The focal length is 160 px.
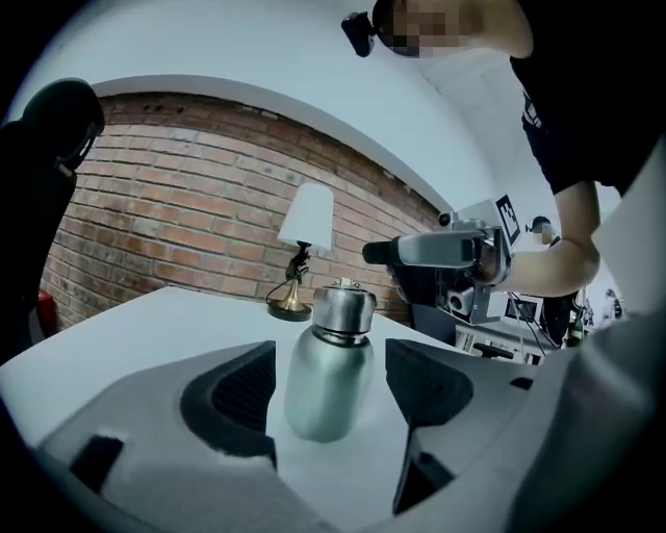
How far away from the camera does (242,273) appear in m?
0.47

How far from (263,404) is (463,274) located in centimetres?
23.0

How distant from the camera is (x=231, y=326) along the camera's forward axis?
11.32 inches

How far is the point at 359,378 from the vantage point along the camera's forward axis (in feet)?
0.34

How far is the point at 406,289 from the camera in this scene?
19.4 centimetres

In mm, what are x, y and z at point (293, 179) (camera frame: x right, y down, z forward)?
(-143, -317, 525)

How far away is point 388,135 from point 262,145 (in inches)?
20.31

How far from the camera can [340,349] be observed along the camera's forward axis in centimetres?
10.6

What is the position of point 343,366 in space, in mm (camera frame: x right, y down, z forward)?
(8, 73, 102)

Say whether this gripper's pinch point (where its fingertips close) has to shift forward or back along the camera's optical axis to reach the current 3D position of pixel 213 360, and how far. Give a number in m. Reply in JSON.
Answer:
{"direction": "back", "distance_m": 0.061}

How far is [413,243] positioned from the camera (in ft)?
0.36

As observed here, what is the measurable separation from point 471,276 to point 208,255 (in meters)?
0.61

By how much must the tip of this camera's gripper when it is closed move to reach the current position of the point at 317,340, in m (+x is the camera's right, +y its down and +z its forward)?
(-0.019, 0.003, 0.002)

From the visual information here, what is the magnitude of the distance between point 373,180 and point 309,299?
0.61 m

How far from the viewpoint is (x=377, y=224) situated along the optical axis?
27.96 inches

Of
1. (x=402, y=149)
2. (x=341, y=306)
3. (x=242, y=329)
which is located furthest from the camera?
(x=402, y=149)

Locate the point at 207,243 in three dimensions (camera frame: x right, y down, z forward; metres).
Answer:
(-0.391, -0.071, 0.412)

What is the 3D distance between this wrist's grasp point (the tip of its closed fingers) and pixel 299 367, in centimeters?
4.5

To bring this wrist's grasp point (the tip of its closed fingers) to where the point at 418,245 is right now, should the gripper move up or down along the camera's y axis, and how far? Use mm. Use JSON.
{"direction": "up", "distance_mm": 69}

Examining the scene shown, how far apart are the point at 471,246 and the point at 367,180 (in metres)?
0.69

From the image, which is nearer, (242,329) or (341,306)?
(341,306)

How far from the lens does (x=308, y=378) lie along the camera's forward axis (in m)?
0.10

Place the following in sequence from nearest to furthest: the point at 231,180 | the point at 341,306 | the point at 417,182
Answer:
the point at 341,306 < the point at 231,180 < the point at 417,182

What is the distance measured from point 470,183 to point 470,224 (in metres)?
1.51

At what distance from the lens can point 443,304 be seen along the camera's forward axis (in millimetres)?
187

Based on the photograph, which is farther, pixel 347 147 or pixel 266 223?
pixel 347 147

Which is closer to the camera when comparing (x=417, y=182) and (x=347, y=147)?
(x=347, y=147)
